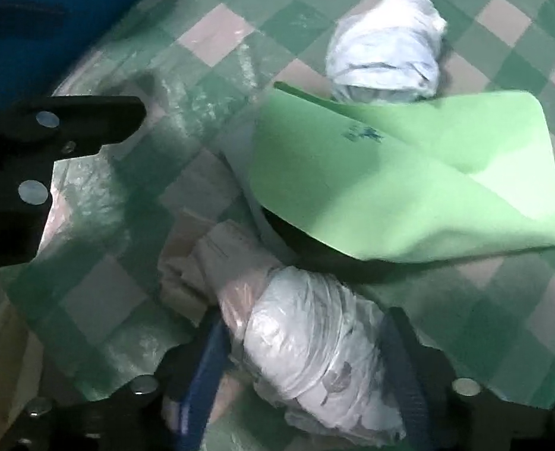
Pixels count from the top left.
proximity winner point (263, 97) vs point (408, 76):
point (408, 76)
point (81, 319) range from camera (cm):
15.5
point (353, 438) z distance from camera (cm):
10.4
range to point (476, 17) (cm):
17.9
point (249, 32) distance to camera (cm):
18.6
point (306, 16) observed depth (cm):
18.7
